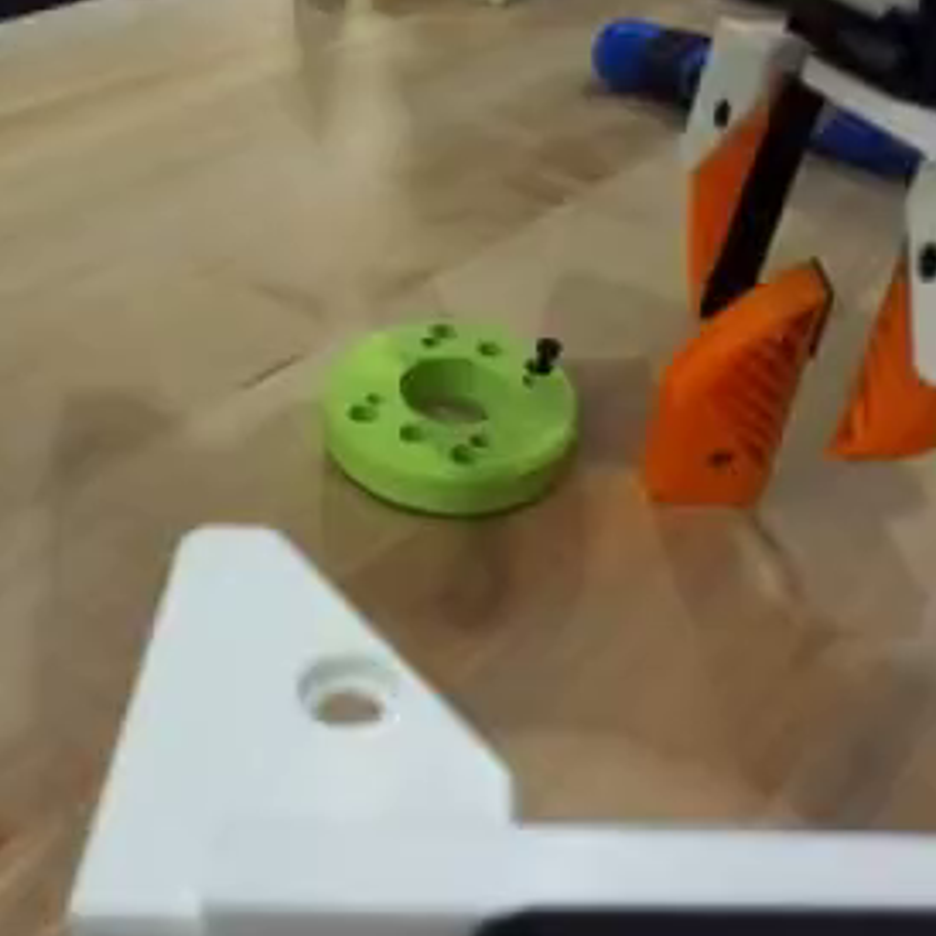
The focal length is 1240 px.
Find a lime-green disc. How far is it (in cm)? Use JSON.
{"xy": [452, 408], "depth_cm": 44.8}
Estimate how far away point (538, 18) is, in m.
0.767
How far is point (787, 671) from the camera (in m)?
0.376
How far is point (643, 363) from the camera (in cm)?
49.4
